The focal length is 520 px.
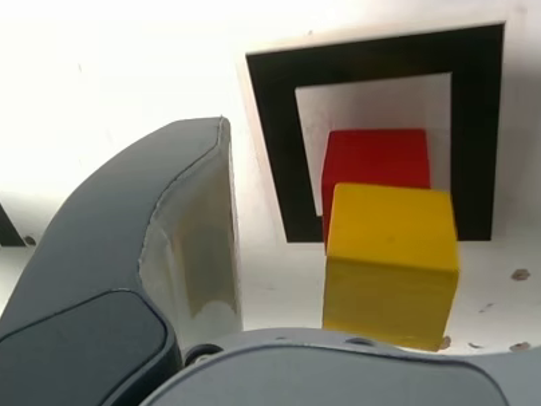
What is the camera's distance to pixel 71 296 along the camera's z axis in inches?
2.90

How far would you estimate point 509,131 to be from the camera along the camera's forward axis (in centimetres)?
21.9

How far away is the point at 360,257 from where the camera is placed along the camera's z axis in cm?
17.1

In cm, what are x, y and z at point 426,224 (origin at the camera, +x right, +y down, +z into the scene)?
(5.2, 0.7, 18.0)

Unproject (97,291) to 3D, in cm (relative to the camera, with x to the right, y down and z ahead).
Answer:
(-2.5, 1.3, 7.4)

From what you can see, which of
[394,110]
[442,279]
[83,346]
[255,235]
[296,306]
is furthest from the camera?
[296,306]

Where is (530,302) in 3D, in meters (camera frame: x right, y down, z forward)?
(0.130, 0.049, 0.277)

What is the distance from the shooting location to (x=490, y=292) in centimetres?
27.8

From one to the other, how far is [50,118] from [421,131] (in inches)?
6.97

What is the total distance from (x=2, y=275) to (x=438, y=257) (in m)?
0.30

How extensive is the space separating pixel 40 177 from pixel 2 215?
50 millimetres

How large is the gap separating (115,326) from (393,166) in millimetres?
157

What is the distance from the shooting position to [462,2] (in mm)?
189

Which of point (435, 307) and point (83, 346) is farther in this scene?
point (435, 307)

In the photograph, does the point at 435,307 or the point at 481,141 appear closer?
the point at 435,307

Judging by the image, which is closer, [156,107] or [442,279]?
[442,279]

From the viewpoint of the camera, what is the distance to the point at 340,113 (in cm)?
22.5

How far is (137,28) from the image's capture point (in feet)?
0.70

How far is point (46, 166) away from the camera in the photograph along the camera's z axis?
0.903ft

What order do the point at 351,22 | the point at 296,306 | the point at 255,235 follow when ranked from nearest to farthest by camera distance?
the point at 351,22, the point at 255,235, the point at 296,306

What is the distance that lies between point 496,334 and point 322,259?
103mm

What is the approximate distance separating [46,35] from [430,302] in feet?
0.63

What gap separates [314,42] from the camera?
207 mm
